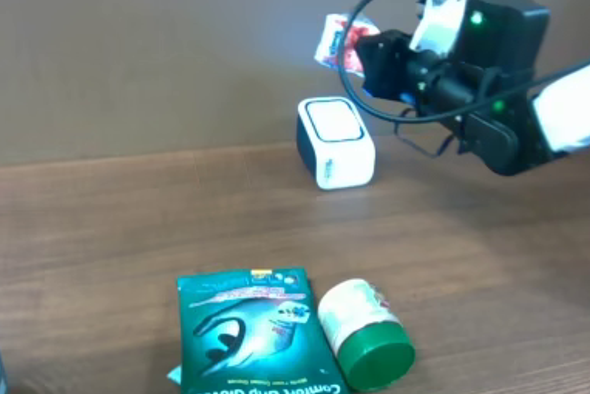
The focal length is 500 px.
To grasp the green lid at (376, 356), the gripper must open about 6.1 centimetres.
In camera coordinates, the green lid at (376, 356) has a depth of 42.1 centimetres.
